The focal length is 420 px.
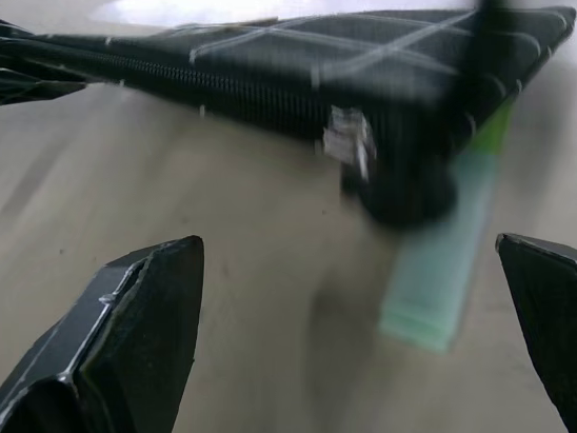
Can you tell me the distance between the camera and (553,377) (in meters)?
0.078

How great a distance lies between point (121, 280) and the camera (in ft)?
0.227

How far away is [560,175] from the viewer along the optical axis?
0.517 ft

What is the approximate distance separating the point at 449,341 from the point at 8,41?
208 mm

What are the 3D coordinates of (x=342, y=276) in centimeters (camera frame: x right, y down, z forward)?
(2.0, 2.2, 15.0)

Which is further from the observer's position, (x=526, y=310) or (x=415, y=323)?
(x=415, y=323)

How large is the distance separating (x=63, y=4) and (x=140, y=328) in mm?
358

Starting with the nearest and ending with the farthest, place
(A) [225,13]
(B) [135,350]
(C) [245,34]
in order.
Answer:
1. (B) [135,350]
2. (C) [245,34]
3. (A) [225,13]

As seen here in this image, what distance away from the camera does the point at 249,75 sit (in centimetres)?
9.6

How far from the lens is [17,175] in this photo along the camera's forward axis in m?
0.228

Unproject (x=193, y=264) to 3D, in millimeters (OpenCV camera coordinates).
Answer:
(-22, 11, 96)

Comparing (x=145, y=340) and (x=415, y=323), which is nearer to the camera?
(x=145, y=340)

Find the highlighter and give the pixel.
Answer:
(444, 258)

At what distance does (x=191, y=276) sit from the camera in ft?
0.307

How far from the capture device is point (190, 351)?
0.089m

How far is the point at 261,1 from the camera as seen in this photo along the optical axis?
0.923 feet

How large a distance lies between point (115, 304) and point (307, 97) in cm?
5.3
